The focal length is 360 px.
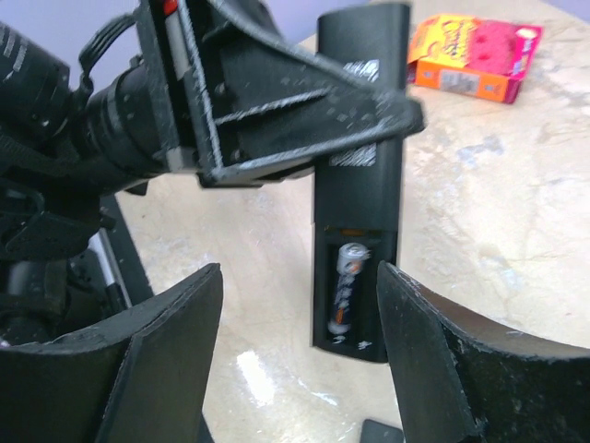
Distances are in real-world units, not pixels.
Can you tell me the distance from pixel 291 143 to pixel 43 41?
480 mm

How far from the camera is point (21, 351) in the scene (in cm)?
4.3

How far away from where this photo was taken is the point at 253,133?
15.7 cm

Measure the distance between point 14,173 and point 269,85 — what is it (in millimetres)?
156

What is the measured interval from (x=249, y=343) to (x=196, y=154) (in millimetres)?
289

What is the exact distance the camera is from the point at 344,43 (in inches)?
5.67

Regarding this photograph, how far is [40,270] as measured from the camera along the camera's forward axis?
34.1 cm

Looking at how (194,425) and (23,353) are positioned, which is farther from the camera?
(194,425)

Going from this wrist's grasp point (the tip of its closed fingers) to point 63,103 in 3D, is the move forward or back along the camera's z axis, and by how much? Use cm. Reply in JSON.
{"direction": "forward", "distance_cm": 3.1}

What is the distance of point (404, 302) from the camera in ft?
0.357

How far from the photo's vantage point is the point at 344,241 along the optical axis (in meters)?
0.155

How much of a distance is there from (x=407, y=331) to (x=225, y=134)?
10.7 centimetres

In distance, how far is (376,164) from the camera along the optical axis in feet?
0.475

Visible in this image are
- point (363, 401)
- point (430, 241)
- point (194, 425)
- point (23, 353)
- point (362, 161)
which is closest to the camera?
point (23, 353)

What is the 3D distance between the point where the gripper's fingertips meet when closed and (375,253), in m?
0.033

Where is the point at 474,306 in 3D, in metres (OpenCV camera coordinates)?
(0.175, 0.081, 0.367)

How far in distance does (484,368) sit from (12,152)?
0.221 meters

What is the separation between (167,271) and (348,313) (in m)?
0.357

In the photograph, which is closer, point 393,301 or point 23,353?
point 23,353

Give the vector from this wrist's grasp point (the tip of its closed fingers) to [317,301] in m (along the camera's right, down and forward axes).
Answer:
(0.008, 0.015, 0.014)

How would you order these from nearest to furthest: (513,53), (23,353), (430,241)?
(23,353) → (430,241) → (513,53)

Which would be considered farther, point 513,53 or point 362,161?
point 513,53

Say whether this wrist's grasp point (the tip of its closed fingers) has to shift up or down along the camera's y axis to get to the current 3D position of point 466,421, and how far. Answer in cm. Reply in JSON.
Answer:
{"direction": "down", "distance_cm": 2.0}

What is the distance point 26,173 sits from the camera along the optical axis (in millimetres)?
203

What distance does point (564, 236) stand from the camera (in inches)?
14.96

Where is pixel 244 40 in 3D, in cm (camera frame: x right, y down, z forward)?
(-2.5, -8.0, 15.3)

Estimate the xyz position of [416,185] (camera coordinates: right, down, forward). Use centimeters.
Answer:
(13.9, -5.1, 44.3)
